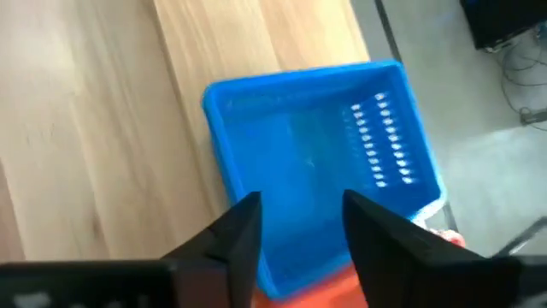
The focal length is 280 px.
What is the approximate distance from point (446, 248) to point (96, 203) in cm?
21.2

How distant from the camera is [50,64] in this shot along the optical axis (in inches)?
7.71

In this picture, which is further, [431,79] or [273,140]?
[431,79]

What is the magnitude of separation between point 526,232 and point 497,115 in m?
0.836

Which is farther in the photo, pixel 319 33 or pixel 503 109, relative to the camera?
pixel 503 109

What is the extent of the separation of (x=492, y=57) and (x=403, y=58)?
1017mm

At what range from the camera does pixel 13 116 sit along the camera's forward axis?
0.595 ft

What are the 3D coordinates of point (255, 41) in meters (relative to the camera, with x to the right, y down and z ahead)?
(-0.019, -0.091, 0.222)

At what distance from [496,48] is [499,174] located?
1043 millimetres

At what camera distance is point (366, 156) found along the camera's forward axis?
28.1cm

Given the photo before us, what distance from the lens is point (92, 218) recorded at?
19.1 centimetres

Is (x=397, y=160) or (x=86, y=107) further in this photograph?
(x=397, y=160)

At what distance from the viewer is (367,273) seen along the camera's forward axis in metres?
0.082

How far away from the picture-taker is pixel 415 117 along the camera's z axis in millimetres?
239

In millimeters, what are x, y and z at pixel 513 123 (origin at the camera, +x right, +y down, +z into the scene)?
(1763, -237, 2065)

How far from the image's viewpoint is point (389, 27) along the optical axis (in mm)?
1641

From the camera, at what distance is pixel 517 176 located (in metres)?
1.962

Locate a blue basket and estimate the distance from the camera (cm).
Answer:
[316, 162], 26.5 cm
